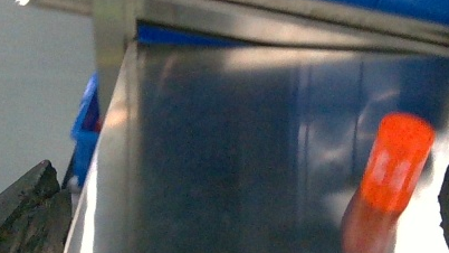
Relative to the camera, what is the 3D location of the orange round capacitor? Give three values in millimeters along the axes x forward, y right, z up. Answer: (400, 173, -52)
